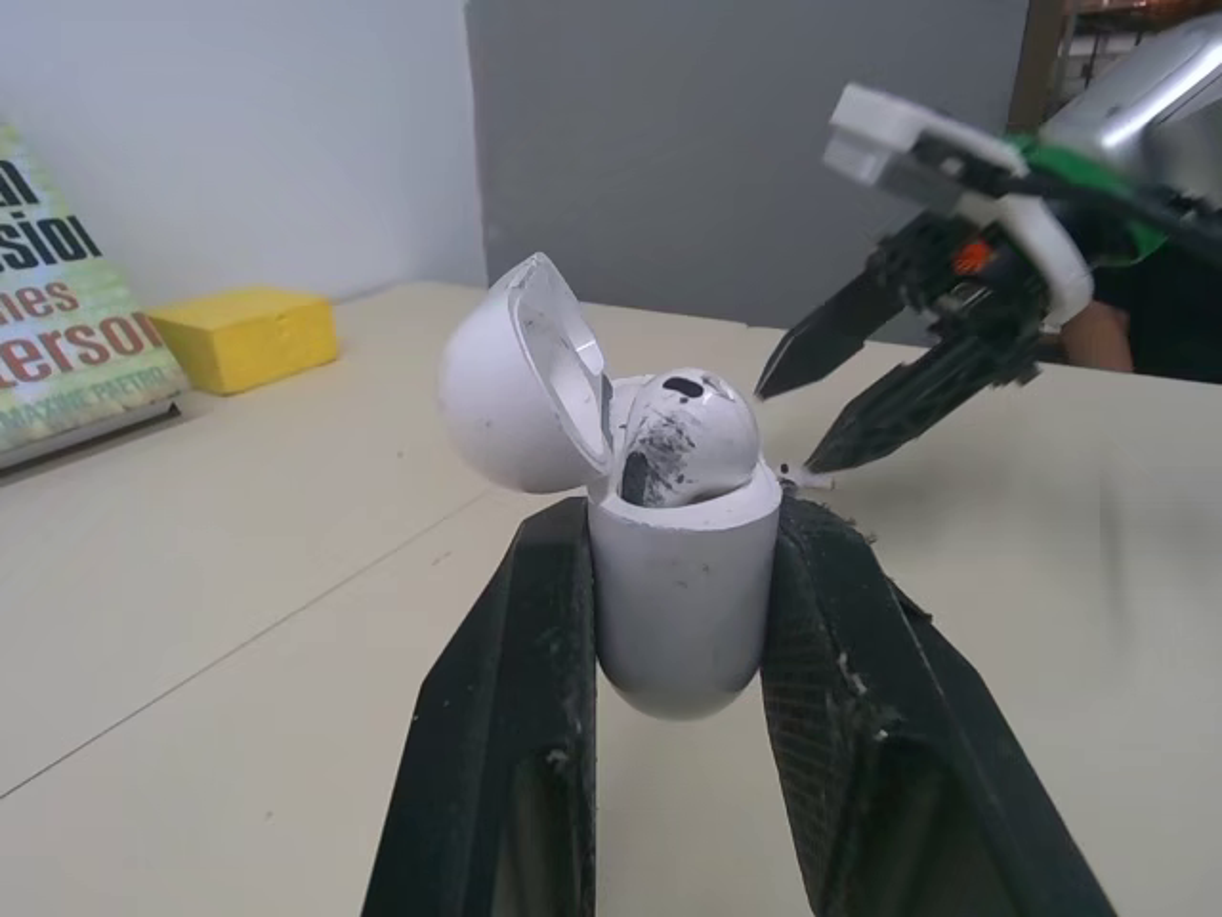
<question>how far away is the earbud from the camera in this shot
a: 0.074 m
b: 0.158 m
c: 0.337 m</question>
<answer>a: 0.074 m</answer>
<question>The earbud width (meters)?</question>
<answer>0.014 m</answer>
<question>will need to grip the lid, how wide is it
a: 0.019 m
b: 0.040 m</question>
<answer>a: 0.019 m</answer>
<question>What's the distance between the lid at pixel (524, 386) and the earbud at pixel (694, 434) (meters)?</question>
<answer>0.017 m</answer>
